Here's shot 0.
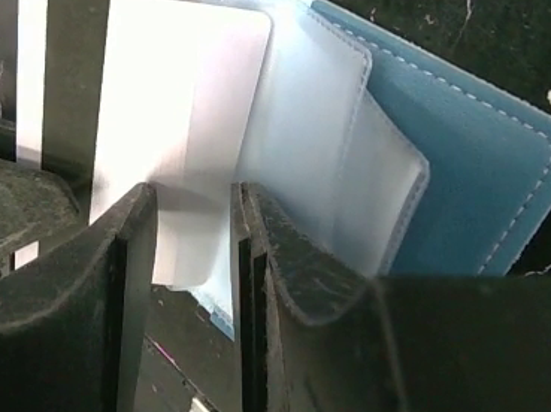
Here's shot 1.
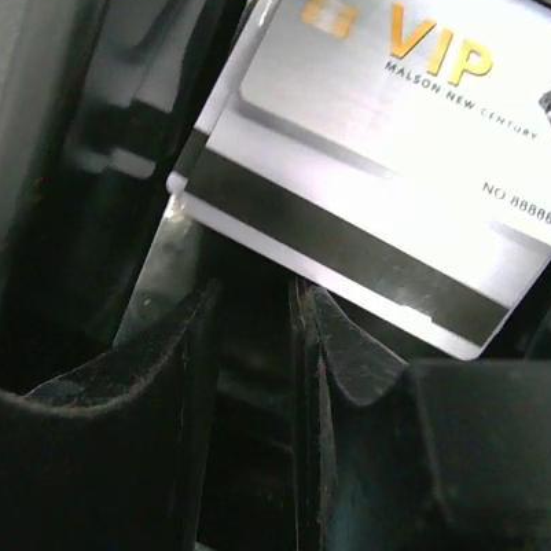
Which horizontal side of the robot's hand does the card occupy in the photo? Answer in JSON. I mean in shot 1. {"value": "right"}
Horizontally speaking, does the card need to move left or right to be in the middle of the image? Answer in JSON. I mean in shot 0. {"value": "right"}
